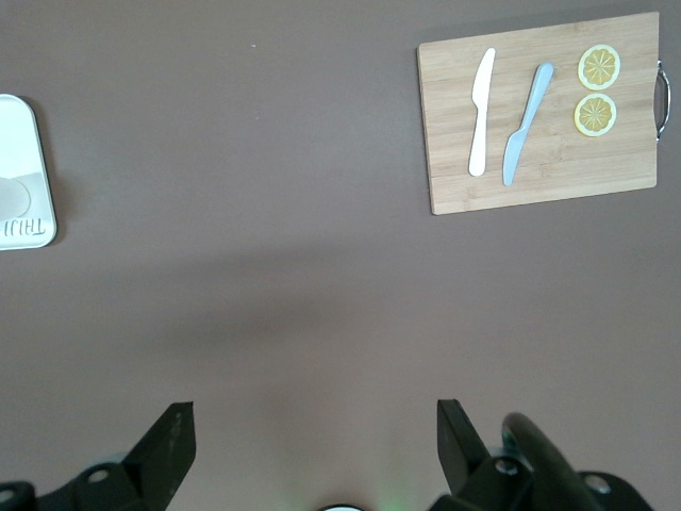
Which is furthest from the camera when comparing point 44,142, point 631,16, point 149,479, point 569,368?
point 569,368

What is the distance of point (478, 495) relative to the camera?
0.099 metres

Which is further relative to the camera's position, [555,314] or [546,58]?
[555,314]

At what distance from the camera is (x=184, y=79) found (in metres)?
0.586

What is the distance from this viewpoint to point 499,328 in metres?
0.650

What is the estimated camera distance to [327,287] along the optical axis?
2.097 feet

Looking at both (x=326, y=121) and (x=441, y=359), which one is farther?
(x=441, y=359)

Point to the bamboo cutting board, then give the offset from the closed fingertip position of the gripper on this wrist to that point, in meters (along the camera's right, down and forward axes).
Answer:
[543, 161], offset (0.301, -0.199, 0.429)

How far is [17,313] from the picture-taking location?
0.647 meters

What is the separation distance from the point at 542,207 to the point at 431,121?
21.3 centimetres

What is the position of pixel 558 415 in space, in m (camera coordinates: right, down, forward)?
(0.357, 0.263, 0.677)

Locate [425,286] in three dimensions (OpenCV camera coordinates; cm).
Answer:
(12.7, 4.6, 63.9)

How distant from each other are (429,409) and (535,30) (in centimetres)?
58.8

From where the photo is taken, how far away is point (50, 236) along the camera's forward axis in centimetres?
61.8

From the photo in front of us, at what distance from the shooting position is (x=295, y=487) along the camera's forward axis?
699 mm

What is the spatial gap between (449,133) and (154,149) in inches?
16.91

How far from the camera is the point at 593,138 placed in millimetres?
588

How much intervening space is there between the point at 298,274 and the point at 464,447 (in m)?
0.527
